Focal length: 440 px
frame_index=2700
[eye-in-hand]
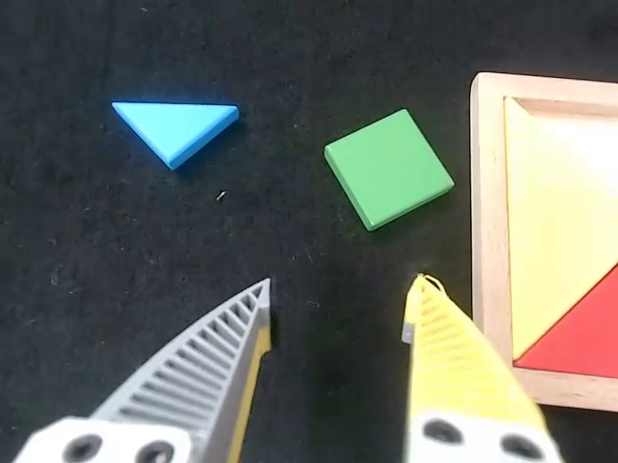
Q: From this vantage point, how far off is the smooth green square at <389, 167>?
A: 15.9 centimeters.
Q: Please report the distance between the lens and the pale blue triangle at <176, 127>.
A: 16.3 centimeters.
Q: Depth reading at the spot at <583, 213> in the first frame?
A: 16.1 centimeters.
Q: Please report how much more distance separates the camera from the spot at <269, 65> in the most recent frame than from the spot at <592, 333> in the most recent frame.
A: 3.0 centimeters.
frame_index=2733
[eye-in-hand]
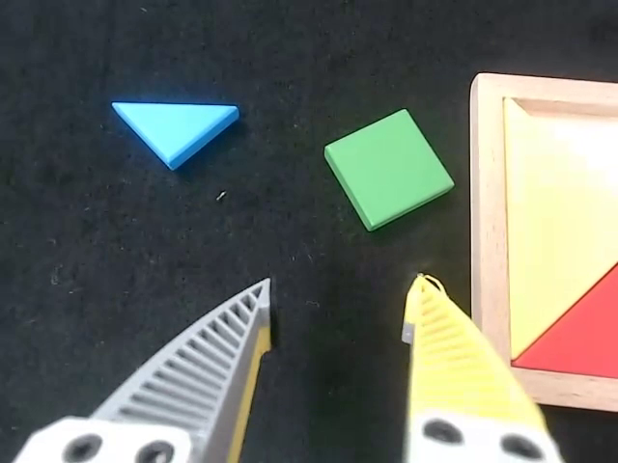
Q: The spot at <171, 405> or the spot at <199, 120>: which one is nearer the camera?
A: The spot at <171, 405>.
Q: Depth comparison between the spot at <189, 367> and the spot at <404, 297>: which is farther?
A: The spot at <404, 297>.
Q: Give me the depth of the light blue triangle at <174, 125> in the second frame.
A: 16.4 centimeters.
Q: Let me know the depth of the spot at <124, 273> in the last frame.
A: 15.7 centimeters.
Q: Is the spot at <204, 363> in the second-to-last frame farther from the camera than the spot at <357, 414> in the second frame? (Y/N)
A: N.
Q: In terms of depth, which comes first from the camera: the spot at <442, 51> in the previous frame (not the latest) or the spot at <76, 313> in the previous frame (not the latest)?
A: The spot at <76, 313> in the previous frame (not the latest).
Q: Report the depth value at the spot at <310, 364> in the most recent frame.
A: 15.0 centimeters.
